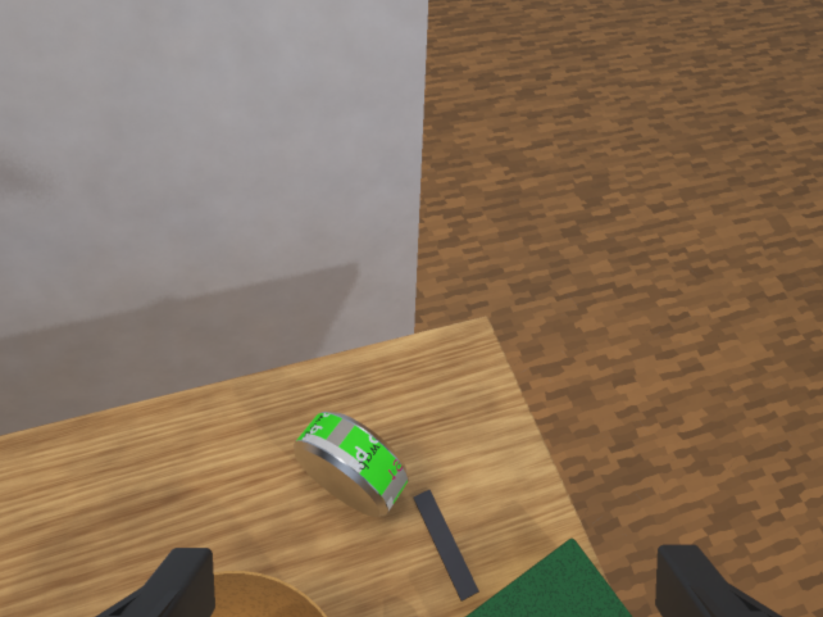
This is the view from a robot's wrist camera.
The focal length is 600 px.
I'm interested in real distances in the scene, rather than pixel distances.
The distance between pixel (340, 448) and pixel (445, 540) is 0.118 meters.
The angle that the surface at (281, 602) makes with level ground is 74 deg.
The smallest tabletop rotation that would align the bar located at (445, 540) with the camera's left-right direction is 65 deg.
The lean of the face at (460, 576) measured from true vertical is 89 deg.
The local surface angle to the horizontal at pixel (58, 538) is 0 deg.
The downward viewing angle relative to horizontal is 55 deg.
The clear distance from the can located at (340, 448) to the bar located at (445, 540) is 0.018 meters.
